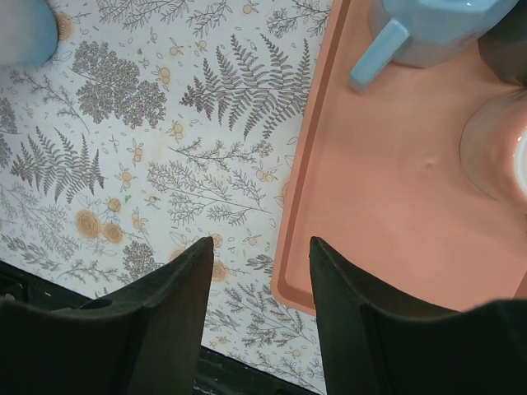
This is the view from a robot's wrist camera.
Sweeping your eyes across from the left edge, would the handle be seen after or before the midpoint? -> after
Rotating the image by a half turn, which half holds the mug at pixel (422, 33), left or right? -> left
